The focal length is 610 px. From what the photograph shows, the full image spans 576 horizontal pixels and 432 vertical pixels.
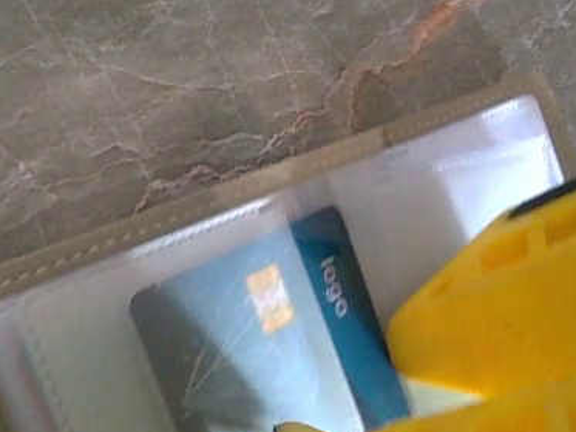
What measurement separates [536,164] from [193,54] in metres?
0.096

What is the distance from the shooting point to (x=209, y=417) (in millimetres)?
105

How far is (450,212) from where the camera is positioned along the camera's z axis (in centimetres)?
14.4

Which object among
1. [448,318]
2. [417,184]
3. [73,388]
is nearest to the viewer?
[73,388]

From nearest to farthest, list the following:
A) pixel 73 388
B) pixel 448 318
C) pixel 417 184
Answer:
1. pixel 73 388
2. pixel 448 318
3. pixel 417 184

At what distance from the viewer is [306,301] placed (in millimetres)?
117

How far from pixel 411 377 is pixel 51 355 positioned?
0.237 ft

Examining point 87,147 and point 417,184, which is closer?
point 87,147

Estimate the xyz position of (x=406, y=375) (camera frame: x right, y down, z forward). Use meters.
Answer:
(0.025, 0.034, 0.127)

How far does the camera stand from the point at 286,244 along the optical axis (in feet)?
0.384

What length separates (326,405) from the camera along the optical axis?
0.115 metres

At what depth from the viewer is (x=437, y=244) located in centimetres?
14.0

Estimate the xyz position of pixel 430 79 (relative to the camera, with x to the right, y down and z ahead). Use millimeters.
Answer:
(35, -33, 151)

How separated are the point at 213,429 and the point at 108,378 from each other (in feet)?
0.067

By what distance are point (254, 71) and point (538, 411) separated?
0.082 meters

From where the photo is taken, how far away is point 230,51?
0.124 metres

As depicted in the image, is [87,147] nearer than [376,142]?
Yes

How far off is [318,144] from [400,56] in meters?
0.034

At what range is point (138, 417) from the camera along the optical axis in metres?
0.101

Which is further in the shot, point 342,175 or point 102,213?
point 342,175

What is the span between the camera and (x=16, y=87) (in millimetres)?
103

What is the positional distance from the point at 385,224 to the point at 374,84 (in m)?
0.033

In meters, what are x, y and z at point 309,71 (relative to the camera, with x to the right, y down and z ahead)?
(0.005, -0.031, 0.133)
